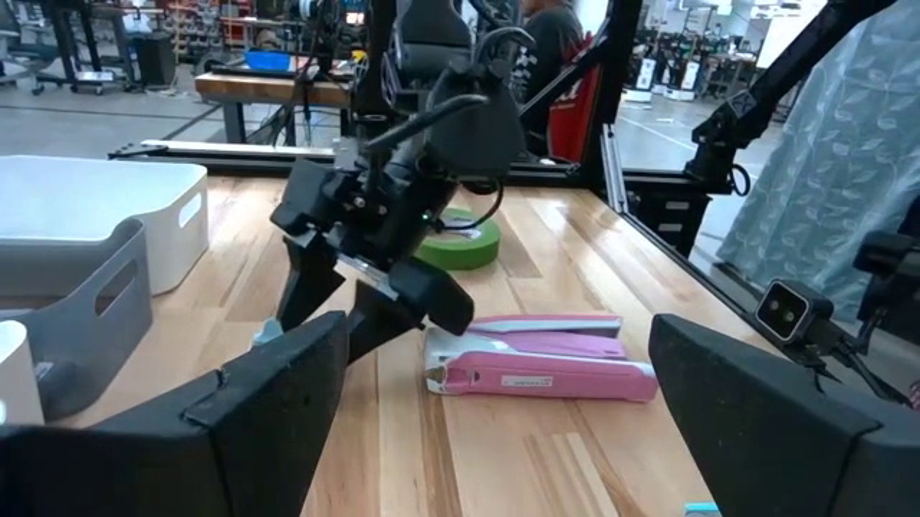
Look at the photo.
How far apart are the jaw tips and the stapler at pixel (532, 356)?
1: 23.1 cm 2: 11.3 cm 3: 5.5 cm
1
How far do I shift left or right to line up with the green tape roll at pixel (462, 250)? Report lengths in centimeters.
1.3 cm left
How far past the fingertips, in the pointing direction, is the green tape roll at pixel (462, 250)?
1: 21.7 cm 2: 38.1 cm
2
